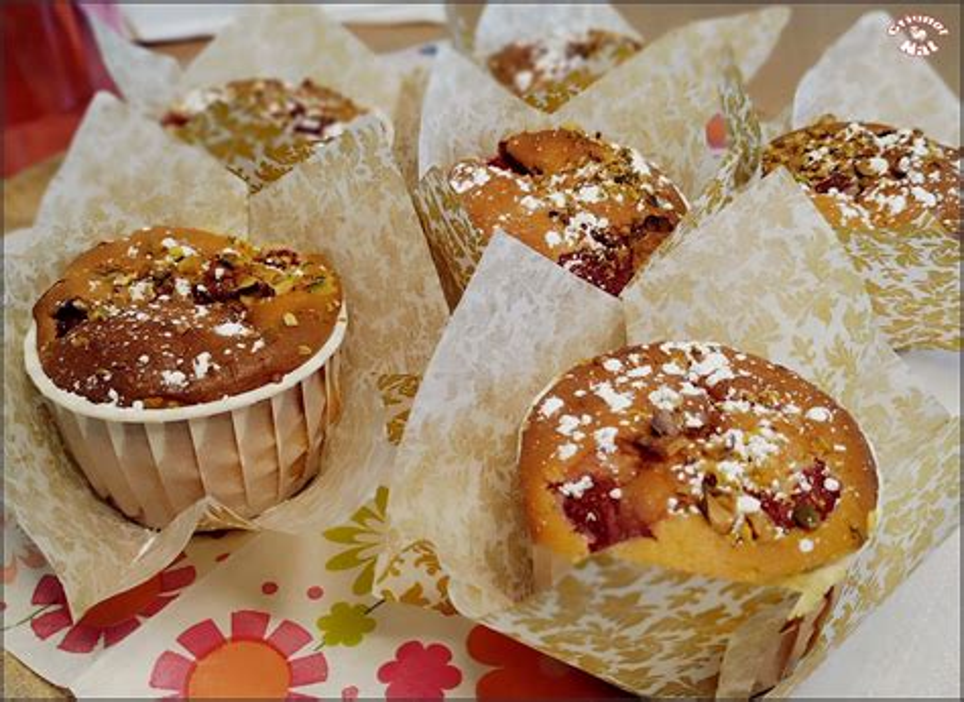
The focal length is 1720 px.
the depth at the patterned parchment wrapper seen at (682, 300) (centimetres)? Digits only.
39
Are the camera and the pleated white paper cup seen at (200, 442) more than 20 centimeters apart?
yes
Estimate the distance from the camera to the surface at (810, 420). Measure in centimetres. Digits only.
36
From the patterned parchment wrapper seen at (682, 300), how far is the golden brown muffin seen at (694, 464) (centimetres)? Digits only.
6
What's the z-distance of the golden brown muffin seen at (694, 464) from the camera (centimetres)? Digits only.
35
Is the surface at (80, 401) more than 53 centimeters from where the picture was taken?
no
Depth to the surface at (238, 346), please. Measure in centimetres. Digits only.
39
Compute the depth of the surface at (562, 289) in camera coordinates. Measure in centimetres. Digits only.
38
